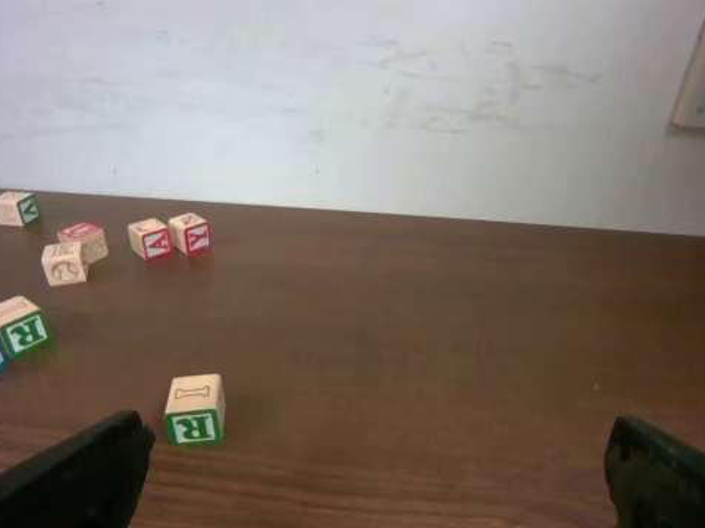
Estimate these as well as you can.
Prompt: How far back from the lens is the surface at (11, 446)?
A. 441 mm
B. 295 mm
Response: B.

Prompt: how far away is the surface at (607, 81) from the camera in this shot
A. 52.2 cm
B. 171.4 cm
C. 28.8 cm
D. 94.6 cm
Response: A.

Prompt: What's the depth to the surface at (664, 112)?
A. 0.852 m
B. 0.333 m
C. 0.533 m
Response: C.

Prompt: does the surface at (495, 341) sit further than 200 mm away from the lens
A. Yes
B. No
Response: A.

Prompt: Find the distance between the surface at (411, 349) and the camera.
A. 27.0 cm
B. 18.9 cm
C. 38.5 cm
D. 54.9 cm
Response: C.

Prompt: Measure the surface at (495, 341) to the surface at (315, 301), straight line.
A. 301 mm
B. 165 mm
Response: B.

